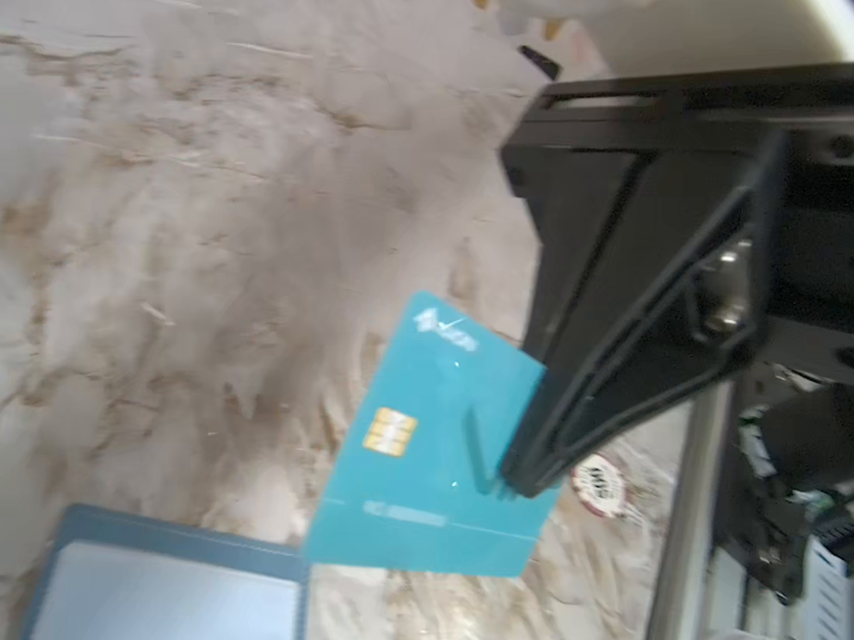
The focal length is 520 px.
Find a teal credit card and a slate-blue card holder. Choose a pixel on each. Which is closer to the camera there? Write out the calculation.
Teal credit card: pixel (421, 453), depth ≈ 11.2 cm
Slate-blue card holder: pixel (152, 622), depth ≈ 19.6 cm
Depths: 11.2 < 19.6
Closer to the camera: teal credit card
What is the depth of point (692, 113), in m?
0.129
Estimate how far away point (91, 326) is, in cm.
24.5
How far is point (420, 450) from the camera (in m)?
0.111
